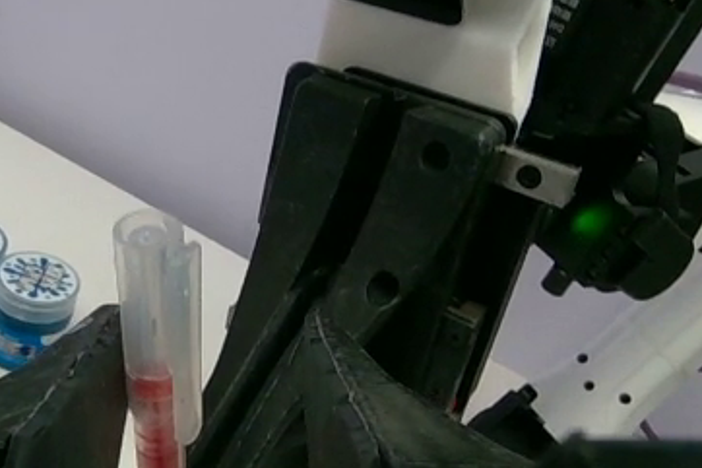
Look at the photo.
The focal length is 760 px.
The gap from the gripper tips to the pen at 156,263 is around 1.2 inches.
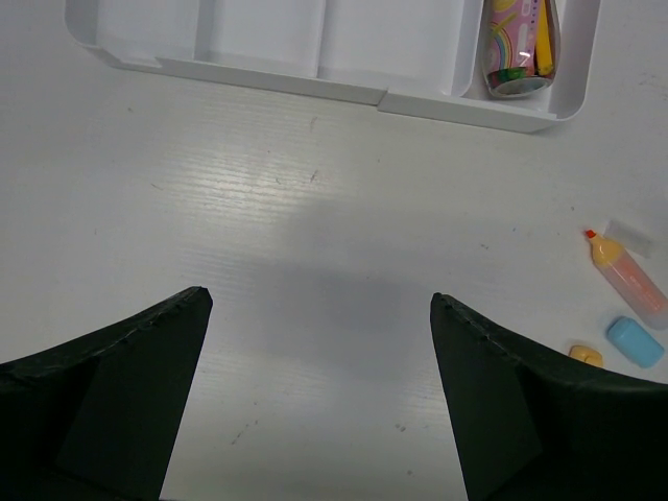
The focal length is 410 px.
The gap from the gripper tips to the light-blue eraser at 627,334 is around 11.6 inches.
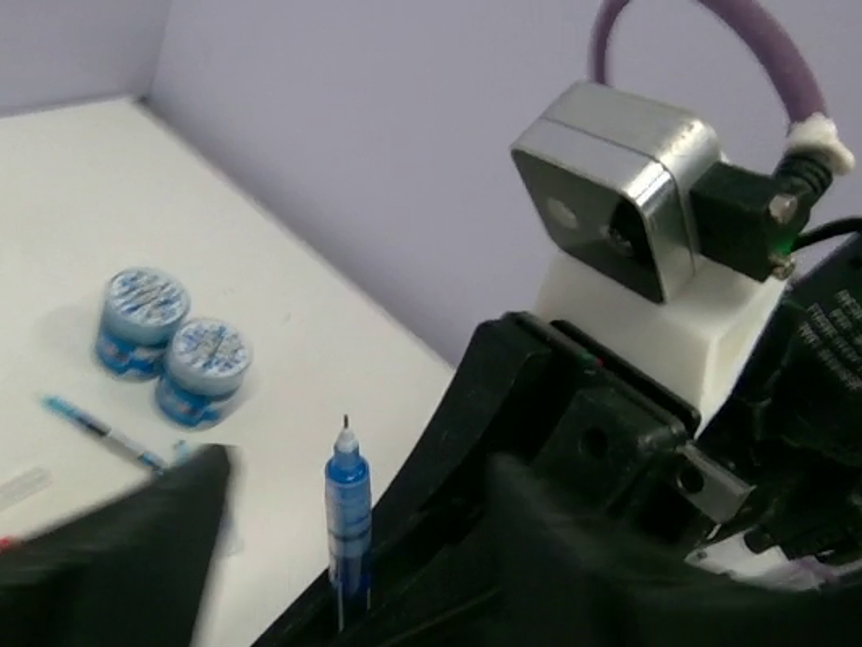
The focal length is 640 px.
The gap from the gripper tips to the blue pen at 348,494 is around 0.7 inches.
